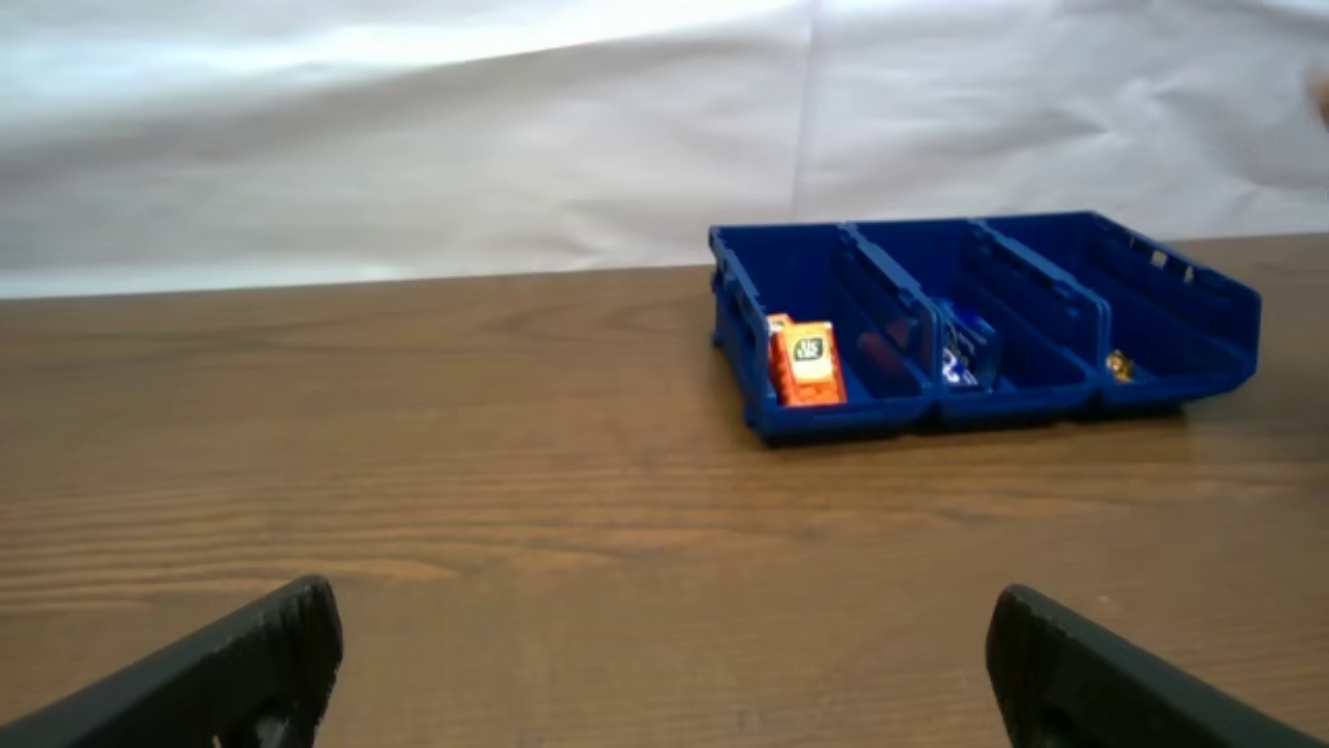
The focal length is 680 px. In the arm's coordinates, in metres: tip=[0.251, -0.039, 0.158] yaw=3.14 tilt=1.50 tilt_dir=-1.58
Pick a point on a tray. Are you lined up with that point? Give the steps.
Tray: at (873, 422)
Spot straight below the gripper: below the image
Error right in the image ≈ 0.114 m
Error up in the image ≈ 0.259 m
Image right, in the arm's axes = (cos(yaw), sin(yaw)) = (cos(3.14), sin(3.14)) = (-1.000, 0.002)
Image up, in the arm's axes = (-sin(yaw), cos(yaw)) = (-0.002, -1.000)
Move = error right * image right + error up * image up = 0.114 * (-1.000, 0.002) + 0.259 * (-0.002, -1.000) = (-0.115, -0.259) m
New position = tip + move = (0.251, -0.039) + (-0.115, -0.259) = (0.136, -0.298) m
Distance to move = sqrt((-0.115)^2 + (-0.259)^2) = 0.283 m
Lined up (within 0.02 m)? 0.283 >= 0.02, so no
